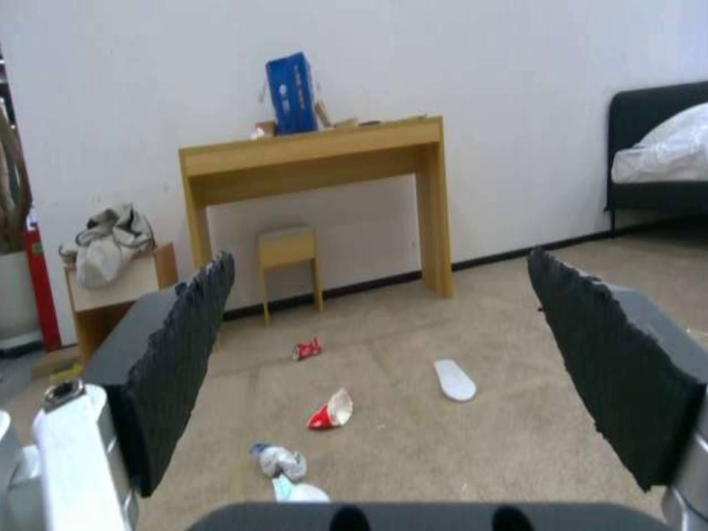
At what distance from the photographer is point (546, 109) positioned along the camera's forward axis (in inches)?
102.75

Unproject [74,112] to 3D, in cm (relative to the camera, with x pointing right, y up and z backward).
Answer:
(-158.5, 65.2, -203.9)

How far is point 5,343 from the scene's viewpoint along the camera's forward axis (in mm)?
2179

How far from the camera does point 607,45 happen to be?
2649 millimetres

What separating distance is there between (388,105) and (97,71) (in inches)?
67.42

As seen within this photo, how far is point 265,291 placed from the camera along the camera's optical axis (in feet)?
6.895

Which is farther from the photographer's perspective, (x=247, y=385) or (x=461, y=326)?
(x=461, y=326)

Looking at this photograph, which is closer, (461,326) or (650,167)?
(461,326)

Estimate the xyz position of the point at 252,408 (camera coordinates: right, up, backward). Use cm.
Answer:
(-37.8, -39.7, -133.5)

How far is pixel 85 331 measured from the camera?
1714 millimetres

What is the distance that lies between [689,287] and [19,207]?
12.520ft

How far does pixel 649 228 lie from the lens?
2839 mm

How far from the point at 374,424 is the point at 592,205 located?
2510 millimetres

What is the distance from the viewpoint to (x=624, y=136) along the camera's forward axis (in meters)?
2.699

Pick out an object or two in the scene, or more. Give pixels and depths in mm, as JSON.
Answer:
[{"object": "bed", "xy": [659, 169], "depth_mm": 2428}]

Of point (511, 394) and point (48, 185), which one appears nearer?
point (511, 394)

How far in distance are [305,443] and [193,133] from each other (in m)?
1.673

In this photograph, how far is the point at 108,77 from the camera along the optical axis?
6.728 ft
